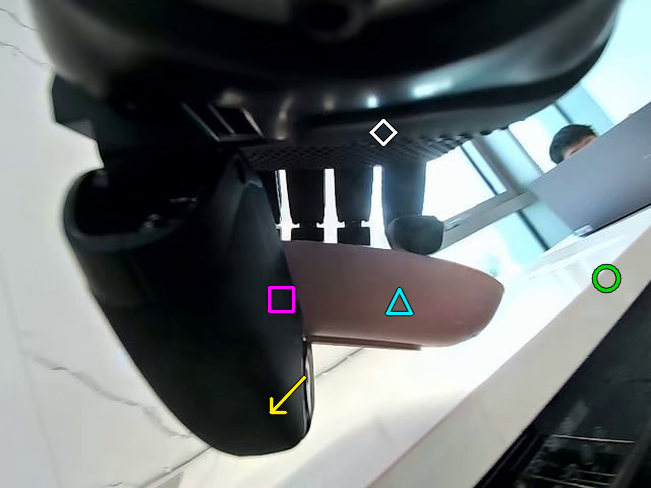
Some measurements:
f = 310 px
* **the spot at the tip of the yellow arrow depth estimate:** 6cm
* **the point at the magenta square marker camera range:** 7cm
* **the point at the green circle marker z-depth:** 32cm
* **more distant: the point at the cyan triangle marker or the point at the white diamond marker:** the point at the cyan triangle marker
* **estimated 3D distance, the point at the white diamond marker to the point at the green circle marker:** 38cm
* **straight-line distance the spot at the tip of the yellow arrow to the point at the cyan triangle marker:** 5cm
